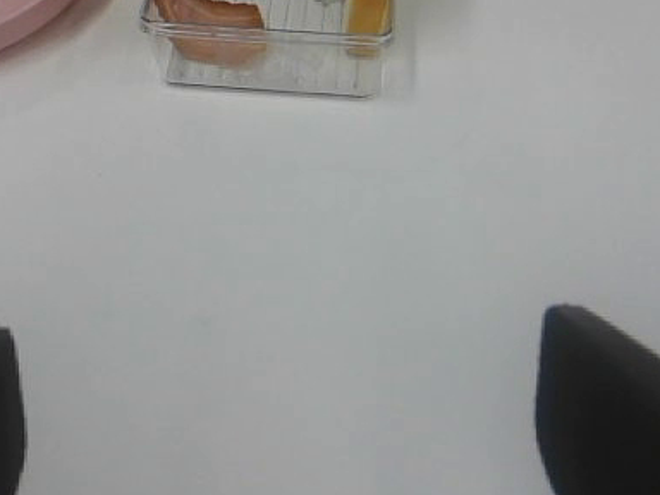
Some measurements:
How far does pixel column 530, row 61 lie from the point of view of this shot? About 483 mm.
Could you estimate how far pixel column 98, row 354 is from the camera? About 375 mm.
Compute the depth of pixel column 432, row 114 in camera coordinates. About 460 mm.
what depth is pixel column 478, row 177 at About 436 mm.
What distance is pixel column 628, row 141 from the camera at? About 452 mm.
How far does the camera sit from pixel column 631, row 265? About 410 mm.
Let me know the depth of pixel column 483, row 243. About 414 mm.
